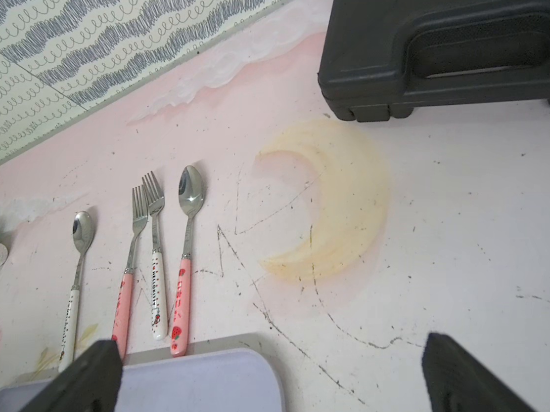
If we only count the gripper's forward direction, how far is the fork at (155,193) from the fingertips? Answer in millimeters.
293mm
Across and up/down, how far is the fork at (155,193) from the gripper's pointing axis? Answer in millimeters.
143mm to the left, 124mm down
